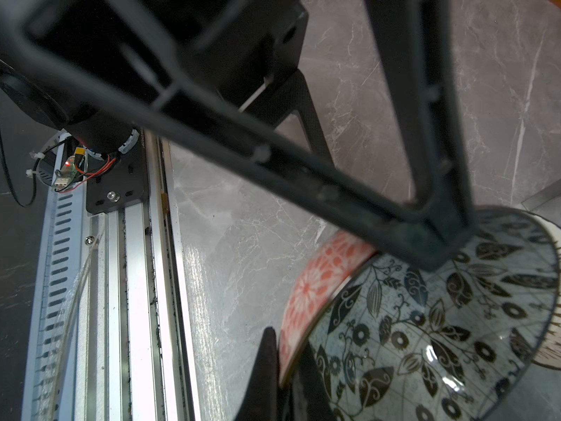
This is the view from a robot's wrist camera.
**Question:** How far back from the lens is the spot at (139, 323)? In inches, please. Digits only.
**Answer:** 9.6

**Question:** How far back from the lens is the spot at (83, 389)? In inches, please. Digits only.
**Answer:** 8.8

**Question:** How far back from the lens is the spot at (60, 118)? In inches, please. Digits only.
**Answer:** 10.1

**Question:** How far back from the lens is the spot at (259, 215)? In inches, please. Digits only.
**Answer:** 11.0

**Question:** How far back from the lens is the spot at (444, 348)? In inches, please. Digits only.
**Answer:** 5.0

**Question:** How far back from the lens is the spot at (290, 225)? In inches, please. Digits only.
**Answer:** 10.8

